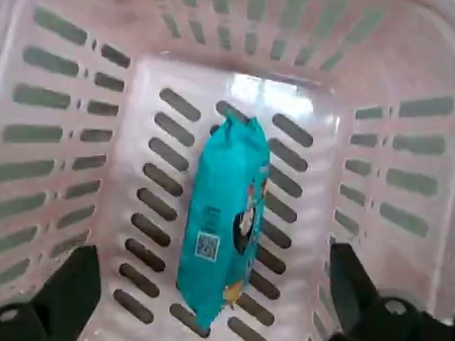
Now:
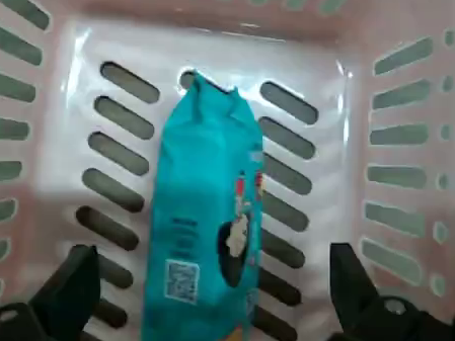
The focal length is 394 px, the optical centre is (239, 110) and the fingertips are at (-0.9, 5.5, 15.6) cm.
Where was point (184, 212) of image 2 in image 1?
[212, 203]
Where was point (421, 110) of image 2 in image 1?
[370, 153]
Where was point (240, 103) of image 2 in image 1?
[257, 130]
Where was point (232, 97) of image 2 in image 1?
[253, 127]
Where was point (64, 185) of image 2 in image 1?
[130, 171]
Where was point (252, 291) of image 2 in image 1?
[252, 259]
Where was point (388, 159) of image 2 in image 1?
[351, 181]
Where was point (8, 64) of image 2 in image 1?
[107, 95]
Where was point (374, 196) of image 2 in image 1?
[341, 205]
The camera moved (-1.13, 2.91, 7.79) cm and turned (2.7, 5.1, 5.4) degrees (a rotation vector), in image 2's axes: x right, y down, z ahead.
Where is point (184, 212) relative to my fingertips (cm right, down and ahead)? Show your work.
In image 1: (212, 203)
Lens distortion: small, but the parallax is too slight for a reliable depth
Estimated depth ~ 14.5 cm
Right of the camera = (x - centre x) * depth / focal length = (184 - 239) * 14.5 / 394 = -2.0 cm
Down from the camera = (y - centre y) * depth / focal length = (212 - 110) * 14.5 / 394 = 3.8 cm
From the fingertips = (right, down, depth) - fingertips = (-2.0, 3.8, 14.5) - (-0.9, 5.5, 15.6) = (-1.1, -1.7, -1.1) cm
Between the fingers? maybe
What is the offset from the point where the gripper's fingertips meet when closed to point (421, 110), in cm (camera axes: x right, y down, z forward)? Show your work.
In image 1: (370, 153)
Lens distortion: small
With the camera's turn undone = (370, 153) rotated by (-2.7, -5.1, -5.4) degrees = (337, 160)
Disparity in x = 337 - 421 = -84 px
Pixels from centre = 337 - 239 = 98 px
Depth = (focal length * move right - pixels from centre * move ahead) / disparity = (394 * (-1.13) - 98 * 7.79) / (-84) = (-445.22 - 763.42) / (-84) = -1208.64 / (-84) = 14.4 cm
Right of the camera = (x - centre x) * depth / focal length = (421 - 239) * 14.4 / 394 = 6.7 cm
Down from the camera = (y - centre y) * depth / focal length = (110 - 110) * 14.4 / 394 = 0.0 cm
From the fingertips = (right, down, depth) - fingertips = (6.7, 0.0, 14.4) - (-0.9, 5.5, 15.6) = (7.6, -5.5, -1.2) cm
Between the fingers? no
